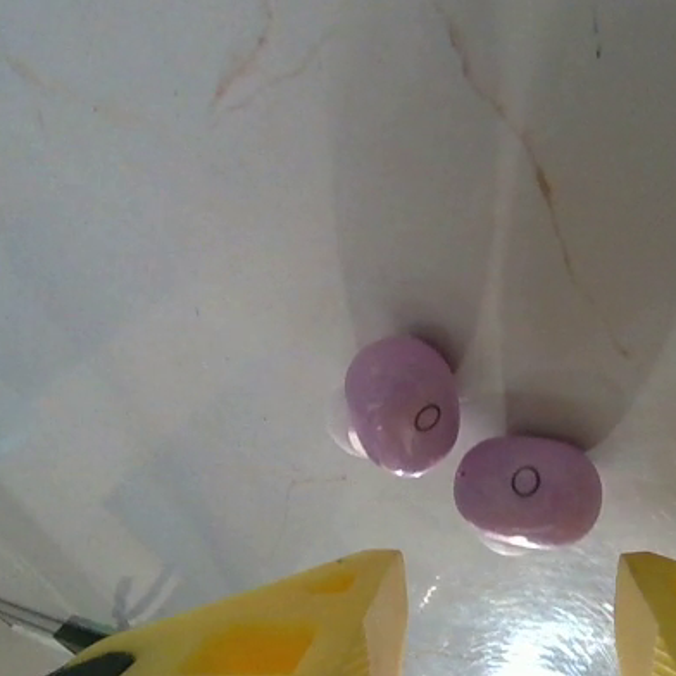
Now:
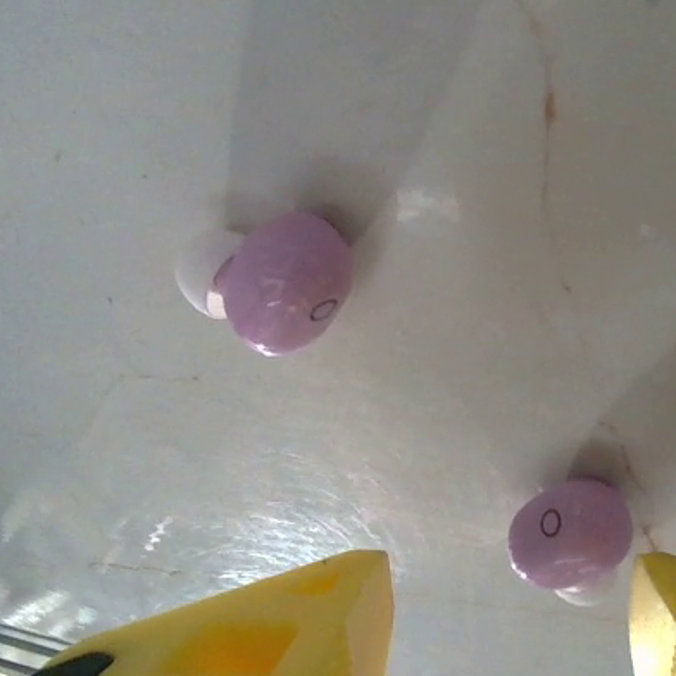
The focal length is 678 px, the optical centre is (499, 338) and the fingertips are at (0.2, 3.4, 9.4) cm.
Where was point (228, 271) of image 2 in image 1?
[348, 405]
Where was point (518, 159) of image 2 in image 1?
[536, 239]
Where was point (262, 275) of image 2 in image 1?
[367, 400]
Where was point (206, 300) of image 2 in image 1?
[348, 439]
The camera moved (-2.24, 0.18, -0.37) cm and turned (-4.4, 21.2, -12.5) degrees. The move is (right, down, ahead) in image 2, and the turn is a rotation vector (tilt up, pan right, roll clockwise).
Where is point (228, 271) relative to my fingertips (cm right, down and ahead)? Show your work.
Same point in image 1: (348, 405)
Lens distortion: small
Without the rotation = (348, 405) rotated by (4.4, -21.2, 12.5) degrees = (41, 289)
Parallax in x = 41 - 228 = -187 px
Pixels from centre = 41 - 499 = -458 px
Depth = (focal length * move right - pixels from centre * move ahead) / parallax = (678 * (-2.24) - (-458) * (-0.37)) / (-187) = (-1518.72 - 169.46) / (-187) = -1688.18 / (-187) = 9.0 cm
Right of the camera = (x - centre x) * depth / focal length = (228 - 499) * 9.0 / 678 = -3.6 cm
Down from the camera = (y - centre y) * depth / focal length = (271 - 338) * 9.0 / 678 = -0.9 cm
Offset = (right, down, depth) - fingertips = (-3.6, -0.9, 9.0) - (0.2, 3.4, 9.4) = (-3.8, -4.3, -0.4) cm
If I closed now, would that point be between the fingertips? no
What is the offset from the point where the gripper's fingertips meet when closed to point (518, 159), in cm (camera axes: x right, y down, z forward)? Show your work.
Same point in image 1: (536, 239)
Lens distortion: small
Without the rotation = (536, 239) rotated by (4.4, -21.2, 12.5) degrees = (307, 162)
Parallax in x = 307 - 518 = -211 px
Pixels from centre = 307 - 499 = -192 px
Depth = (focal length * move right - pixels from centre * move ahead) / parallax = (678 * (-2.24) - (-192) * (-0.37)) / (-211) = (-1518.72 - 71.04) / (-211) = -1589.76 / (-211) = 7.5 cm
Right of the camera = (x - centre x) * depth / focal length = (518 - 499) * 7.5 / 678 = 0.2 cm
Down from the camera = (y - centre y) * depth / focal length = (159 - 338) * 7.5 / 678 = -2.0 cm
Offset = (right, down, depth) - fingertips = (0.2, -2.0, 7.5) - (0.2, 3.4, 9.4) = (0.0, -5.4, -1.9) cm
If I closed now, would that point be between the fingertips? no
